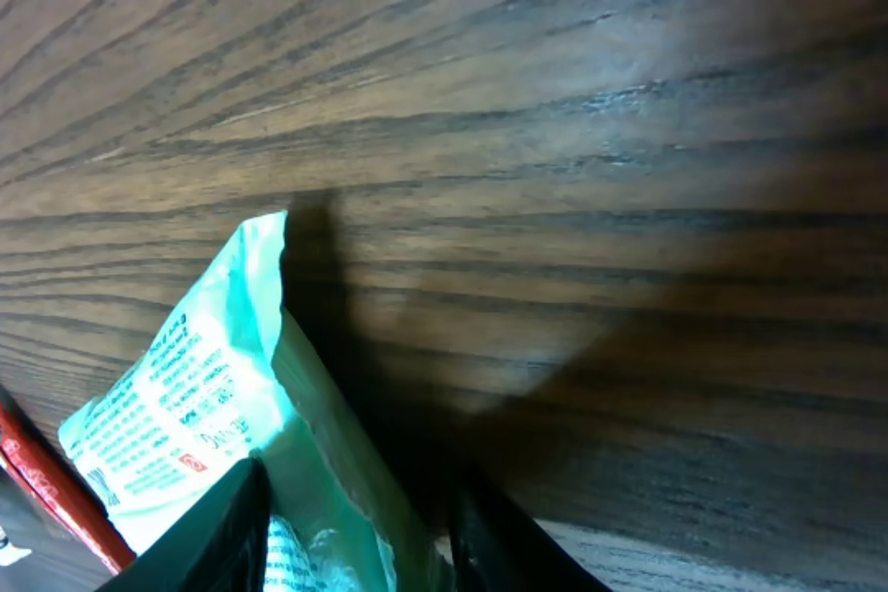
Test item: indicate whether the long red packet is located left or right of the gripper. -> left
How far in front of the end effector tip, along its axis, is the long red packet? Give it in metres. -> 0.089 m
